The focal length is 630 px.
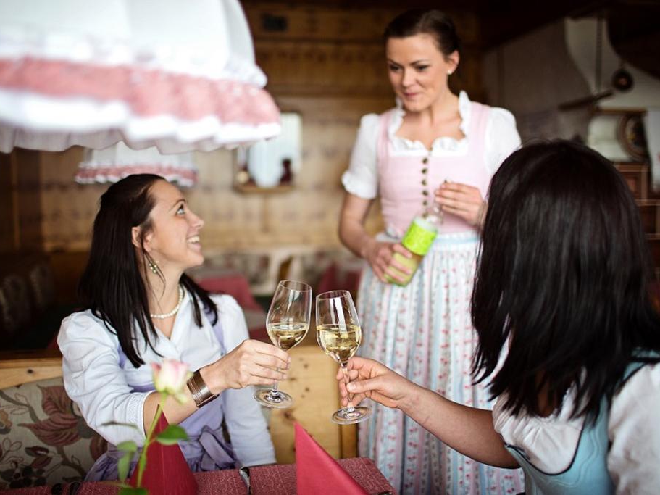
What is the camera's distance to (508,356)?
1.08m

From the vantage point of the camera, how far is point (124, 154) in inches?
114

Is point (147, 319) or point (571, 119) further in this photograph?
point (571, 119)

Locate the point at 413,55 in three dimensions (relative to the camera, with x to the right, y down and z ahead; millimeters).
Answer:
(263, -606, 2004)

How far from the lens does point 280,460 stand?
202cm

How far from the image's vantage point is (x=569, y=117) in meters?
5.21

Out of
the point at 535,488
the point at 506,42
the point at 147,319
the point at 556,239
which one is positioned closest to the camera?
the point at 556,239

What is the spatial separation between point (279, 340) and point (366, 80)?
5528 millimetres

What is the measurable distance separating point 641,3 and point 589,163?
4.10 metres

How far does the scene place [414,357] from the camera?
208 centimetres

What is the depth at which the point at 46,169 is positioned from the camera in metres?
6.00

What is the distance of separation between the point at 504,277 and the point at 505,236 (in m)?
0.07

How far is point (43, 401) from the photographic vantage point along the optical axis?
184 centimetres

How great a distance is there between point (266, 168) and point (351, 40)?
1.56 meters

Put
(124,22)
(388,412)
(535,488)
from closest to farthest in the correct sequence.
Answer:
(124,22), (535,488), (388,412)

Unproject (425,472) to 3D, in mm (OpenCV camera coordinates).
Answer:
(313, 739, 2080)

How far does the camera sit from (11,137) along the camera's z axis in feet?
3.12

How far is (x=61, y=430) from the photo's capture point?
1843 mm

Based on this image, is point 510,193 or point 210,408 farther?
point 210,408

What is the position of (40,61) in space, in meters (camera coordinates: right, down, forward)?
(-0.26, -0.17, 0.57)

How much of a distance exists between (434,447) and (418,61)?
48.1 inches

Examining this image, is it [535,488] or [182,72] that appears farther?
[535,488]

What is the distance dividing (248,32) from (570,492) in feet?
2.92
